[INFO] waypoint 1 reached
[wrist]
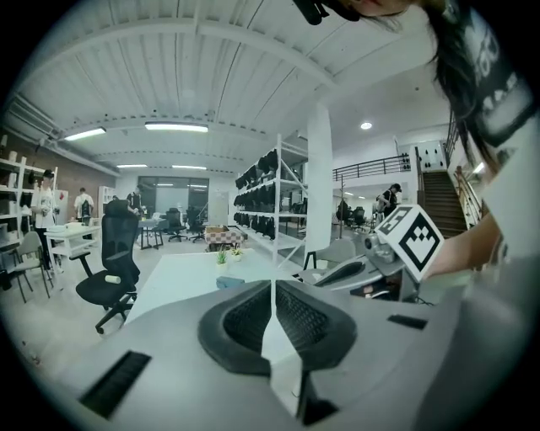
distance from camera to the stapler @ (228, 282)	0.4 m
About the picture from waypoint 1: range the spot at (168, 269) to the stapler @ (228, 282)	0.4 m
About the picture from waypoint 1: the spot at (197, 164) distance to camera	4.5 m
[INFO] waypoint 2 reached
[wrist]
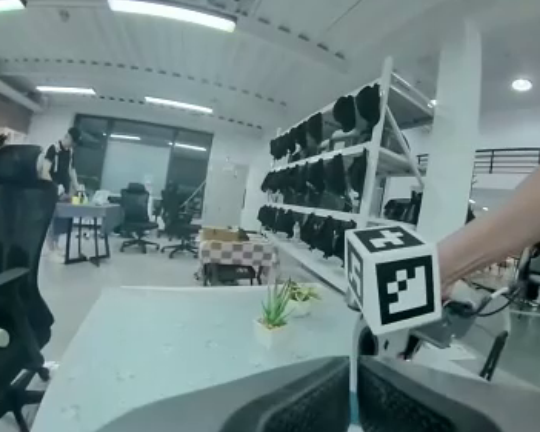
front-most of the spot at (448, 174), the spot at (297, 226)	the spot at (448, 174)
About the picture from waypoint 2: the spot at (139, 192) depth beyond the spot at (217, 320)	3.7 m
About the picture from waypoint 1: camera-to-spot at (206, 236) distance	2.0 m
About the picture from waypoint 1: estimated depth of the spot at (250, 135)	2.6 m
